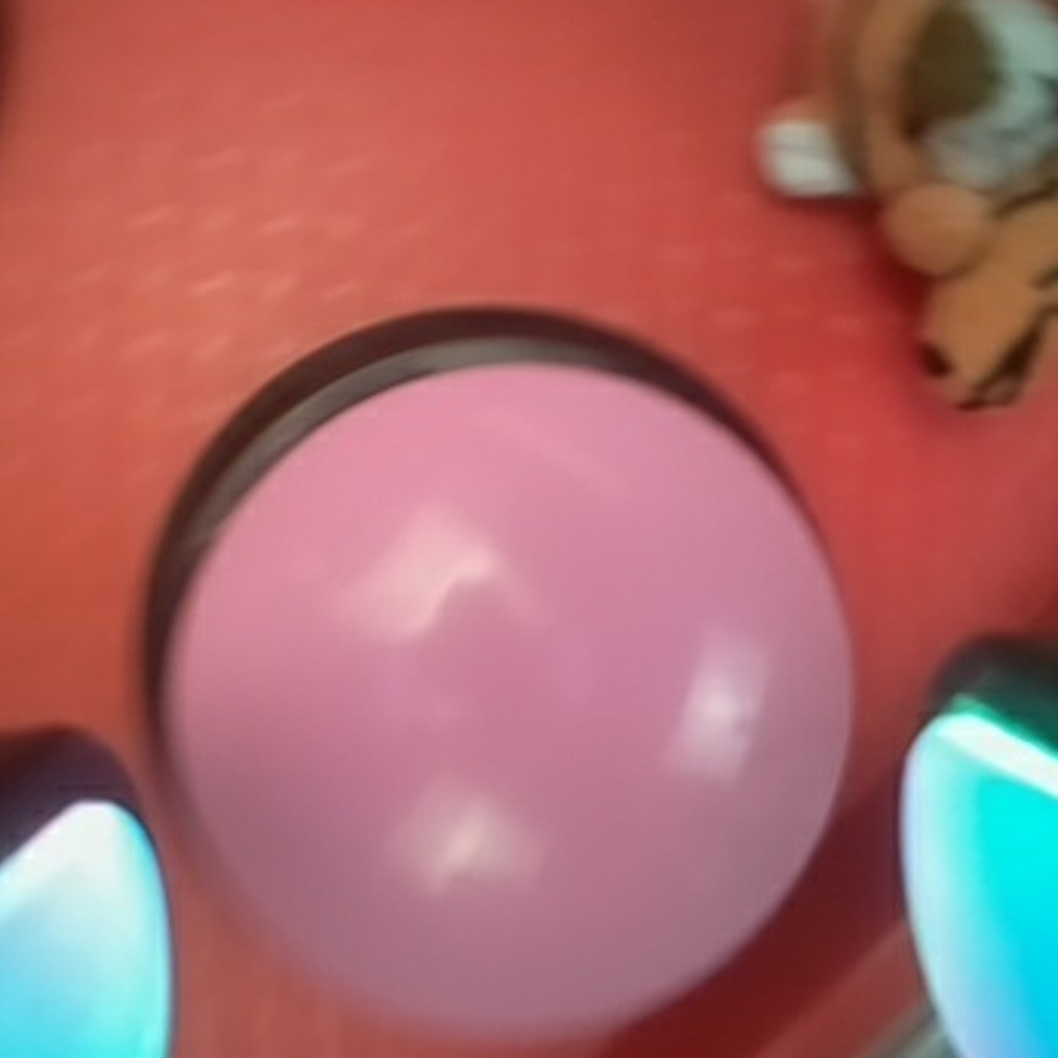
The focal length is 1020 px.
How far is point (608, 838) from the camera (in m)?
0.103
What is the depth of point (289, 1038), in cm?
13.4
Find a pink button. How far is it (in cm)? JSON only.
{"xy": [507, 694], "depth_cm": 10.2}
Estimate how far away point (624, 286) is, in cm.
14.0
